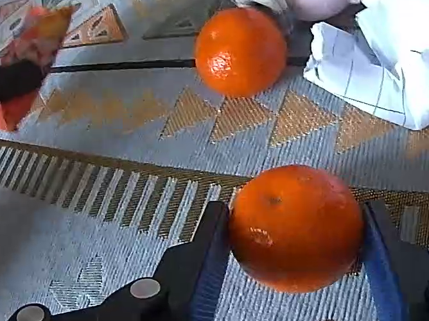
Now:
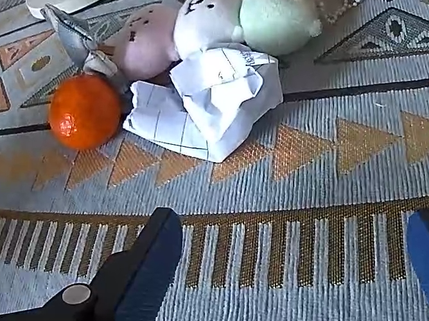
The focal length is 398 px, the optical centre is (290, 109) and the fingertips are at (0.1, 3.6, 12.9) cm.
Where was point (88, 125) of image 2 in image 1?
[249, 67]
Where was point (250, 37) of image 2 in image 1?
out of view
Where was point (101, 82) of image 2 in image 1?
[266, 18]
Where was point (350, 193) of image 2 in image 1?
out of view
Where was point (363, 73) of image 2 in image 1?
out of view
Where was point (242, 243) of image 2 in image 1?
out of view
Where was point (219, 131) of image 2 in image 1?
out of view
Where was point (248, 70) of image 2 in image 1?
out of view
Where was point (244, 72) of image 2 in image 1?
out of view
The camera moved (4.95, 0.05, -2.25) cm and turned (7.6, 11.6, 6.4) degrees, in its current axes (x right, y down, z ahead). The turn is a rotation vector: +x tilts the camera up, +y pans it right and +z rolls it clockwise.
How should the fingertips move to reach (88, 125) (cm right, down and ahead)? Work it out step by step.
In image 1: (249, 67)
Lens distortion: too large to triangulate
Estimated depth ~ 17.2 cm
Right of the camera ~ -9.6 cm
Down from the camera ~ 0.7 cm
Offset = (right, down, depth) - fingertips = (-9.6, 0.7, 17.2) - (0.1, 3.6, 12.9) = (-9.7, -2.9, 4.3) cm
Would the fingertips close on that exact spot? no
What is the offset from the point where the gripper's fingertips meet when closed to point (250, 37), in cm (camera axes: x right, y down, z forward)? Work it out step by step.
In image 1: out of view, so can't triangulate
Estimated depth ~ 19.1 cm
Right of the camera = (x - centre x) * depth / focal length = (250 - 290) * 19.1 / 398 = -1.9 cm
Down from the camera = (y - centre y) * depth / focal length = (37 - 109) * 19.1 / 398 = -3.5 cm
Offset = (right, down, depth) - fingertips = (-1.9, -3.5, 19.1) - (0.1, 3.6, 12.9) = (-2.0, -7.1, 6.2) cm
Would the fingertips close on that exact spot? no
